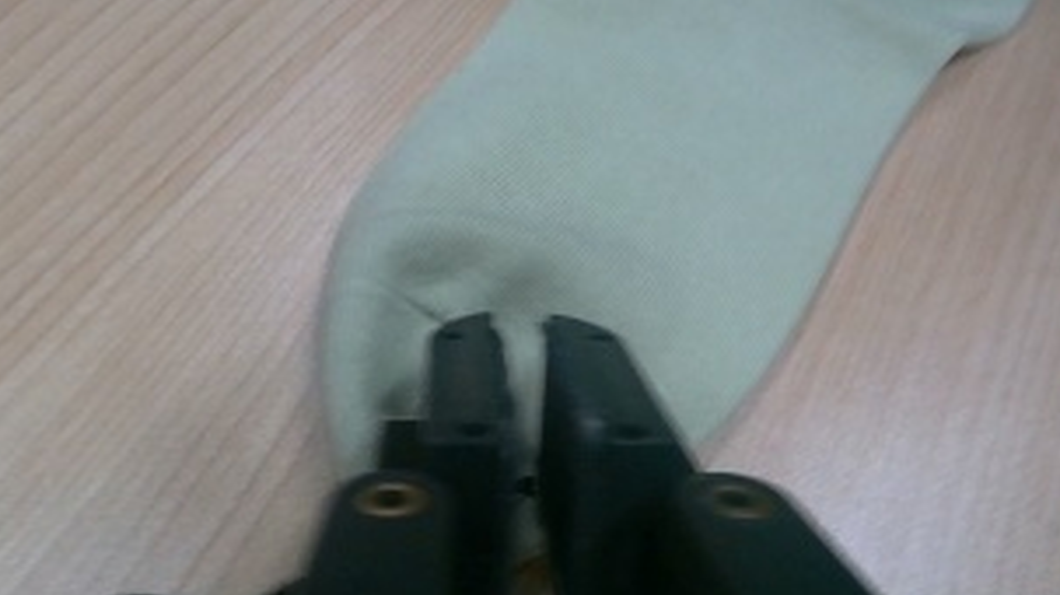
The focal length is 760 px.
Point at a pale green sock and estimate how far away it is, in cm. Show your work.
Pixel: (620, 180)
Opposite edges: (472, 56), (806, 298)
Size in the image = √((806 - 472)² + (298 - 56)²) = 412 px
Actual size ≈ 7.8 cm
Distance from the camera = focal length × actual size / size in the image = 760 × 7.8 / 412 = 14.4 cm
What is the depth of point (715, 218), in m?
0.133
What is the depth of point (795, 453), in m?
0.114
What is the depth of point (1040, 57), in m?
0.155
